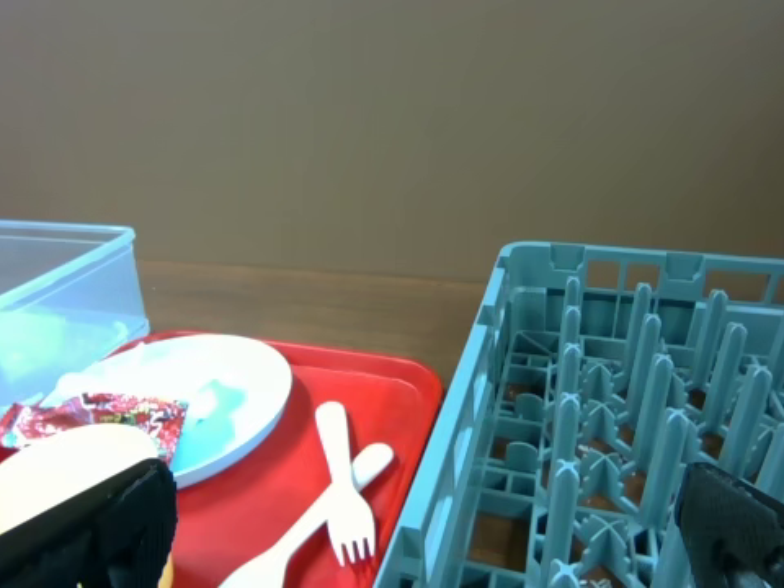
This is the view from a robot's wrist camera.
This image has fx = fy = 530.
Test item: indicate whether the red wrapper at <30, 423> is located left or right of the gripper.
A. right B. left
B. left
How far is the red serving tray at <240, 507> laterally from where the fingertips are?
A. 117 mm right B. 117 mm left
B. 117 mm left
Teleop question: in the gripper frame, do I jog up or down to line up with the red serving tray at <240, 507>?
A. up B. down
B. down
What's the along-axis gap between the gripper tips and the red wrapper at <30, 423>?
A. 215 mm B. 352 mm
A. 215 mm
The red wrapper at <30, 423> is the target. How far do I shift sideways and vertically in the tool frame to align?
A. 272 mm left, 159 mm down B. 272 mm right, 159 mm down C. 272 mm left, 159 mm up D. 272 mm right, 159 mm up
A. 272 mm left, 159 mm down
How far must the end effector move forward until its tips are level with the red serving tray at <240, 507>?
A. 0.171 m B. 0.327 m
A. 0.171 m
